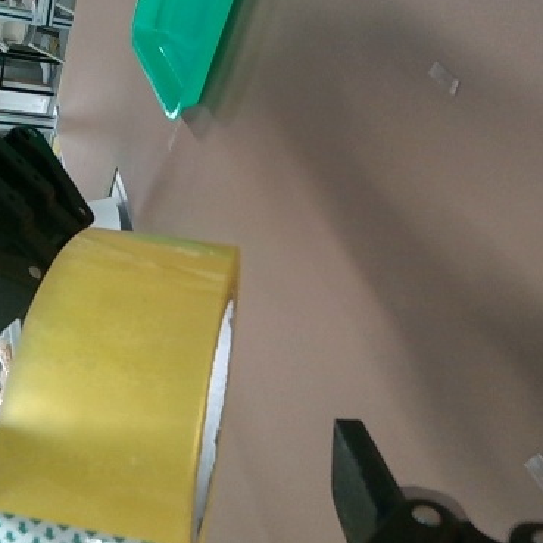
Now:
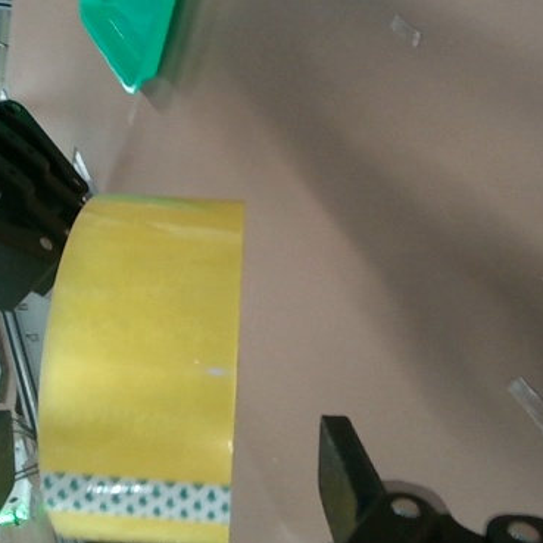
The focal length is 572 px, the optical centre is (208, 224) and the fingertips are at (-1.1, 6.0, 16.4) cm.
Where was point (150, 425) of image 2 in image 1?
[103, 474]
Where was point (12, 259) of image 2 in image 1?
out of view
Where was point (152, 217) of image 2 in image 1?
[136, 255]
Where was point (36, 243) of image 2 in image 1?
[23, 271]
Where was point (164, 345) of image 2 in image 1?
[127, 390]
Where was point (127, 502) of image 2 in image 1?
out of view
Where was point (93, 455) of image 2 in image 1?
[43, 500]
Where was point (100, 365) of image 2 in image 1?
[60, 405]
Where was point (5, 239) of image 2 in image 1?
out of view
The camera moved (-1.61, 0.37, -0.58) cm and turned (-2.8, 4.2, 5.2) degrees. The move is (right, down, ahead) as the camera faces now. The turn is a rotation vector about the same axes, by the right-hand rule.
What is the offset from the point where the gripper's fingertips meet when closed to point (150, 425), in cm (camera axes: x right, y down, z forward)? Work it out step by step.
In image 1: (103, 474)
Lens distortion: small
With the camera's turn undone = (103, 474) rotated by (2.8, -4.2, -5.2) degrees = (84, 455)
Disparity in x = 84 − 150 = -66 px
Pixels from centre = 84 − 208 = -124 px
Depth = (focal length × move right − pixels from centre × move ahead) / disparity = (572 × (-1.61) − (-124) × (-0.58)) / (-66) = (-920.92 − 71.92) / (-66) = -992.84 / (-66) = 15.0 cm
Right of the camera = (x − centre x) × depth / focal length = (150 − 208) × 15.0 / 572 = -1.5 cm
Down from the camera = (y − centre y) × depth / focal length = (425 − 224) × 15.0 / 572 = 5.3 cm
From the fingertips = (right, down, depth) − fingertips = (-1.5, 5.3, 15.0) − (-1.1, 6.0, 16.4) = (-0.4, -0.7, -1.4) cm
Between the fingers? yes
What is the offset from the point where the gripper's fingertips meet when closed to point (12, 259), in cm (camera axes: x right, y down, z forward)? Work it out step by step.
In image 1: out of view, so can't triangulate
Depth by eye ≈ 18.1 cm
Right of the camera = (x − centre x) × depth / focal length = (12 − 208) × 18.1 / 572 = -6.2 cm
Down from the camera = (y − centre y) × depth / focal length = (259 − 224) × 18.1 / 572 = 1.1 cm
From the fingertips = (right, down, depth) − fingertips = (-6.2, 1.1, 18.1) − (-1.1, 6.0, 16.4) = (-5.1, -4.9, 1.7) cm
Between the fingers? no
